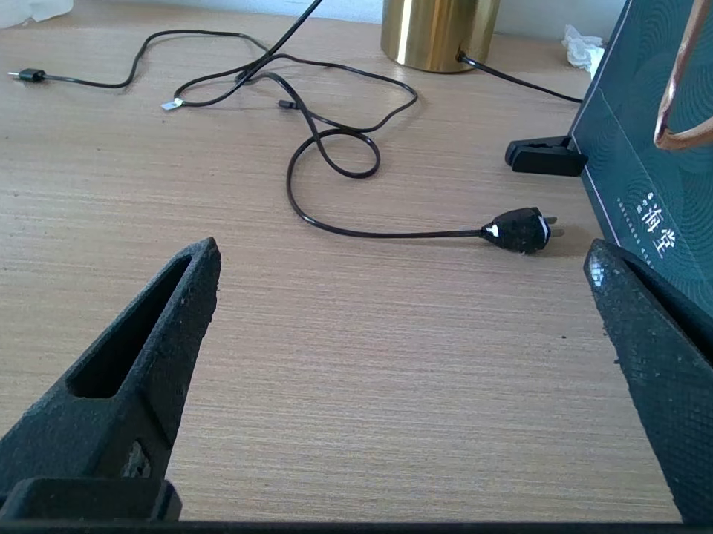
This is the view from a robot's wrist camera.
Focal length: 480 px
If I'm looking through this camera, how far away is the bulky plug at (520, 230)?
31.9 centimetres

From this vantage point, how far off is the spot at pixel (639, 127)?
31.7 centimetres

Straight-line distance, the spot at pixel (221, 475) to the spot at pixel (556, 262)?
25.0 centimetres

What distance is the spot at pixel (705, 251) from the camera at?
25.5 centimetres

how far away is the bulky plug at (520, 230) from the spot at pixel (213, 354)
20.9 centimetres

How far away from the viewer does the spot at pixel (221, 475) sit?
22.4 centimetres

